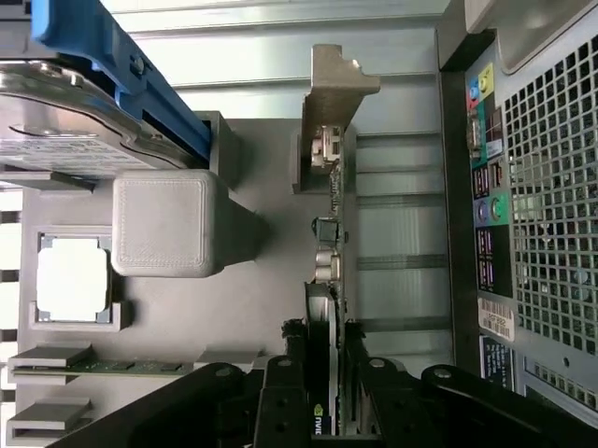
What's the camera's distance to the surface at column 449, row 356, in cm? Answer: about 22.9 cm
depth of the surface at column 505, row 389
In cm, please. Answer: about 9.3 cm
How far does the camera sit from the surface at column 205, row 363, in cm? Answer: about 21.0 cm
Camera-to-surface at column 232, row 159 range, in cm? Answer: about 22.2 cm
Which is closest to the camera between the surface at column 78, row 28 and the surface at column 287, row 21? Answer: the surface at column 78, row 28
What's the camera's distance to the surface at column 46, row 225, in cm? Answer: about 22.7 cm
